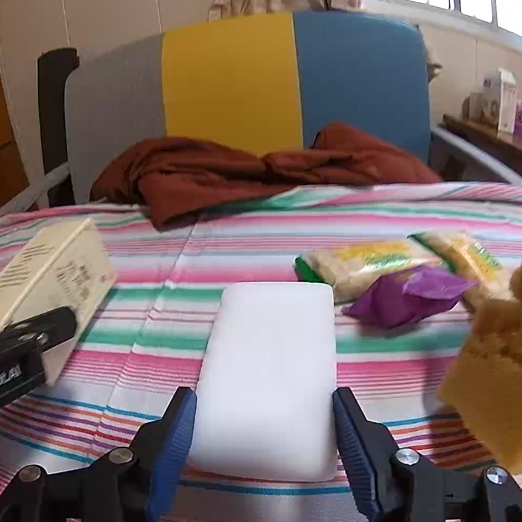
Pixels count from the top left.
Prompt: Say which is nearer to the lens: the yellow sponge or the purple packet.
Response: The yellow sponge

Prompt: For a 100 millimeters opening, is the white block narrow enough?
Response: Yes

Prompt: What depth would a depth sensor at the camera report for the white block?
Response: Approx. 130 millimeters

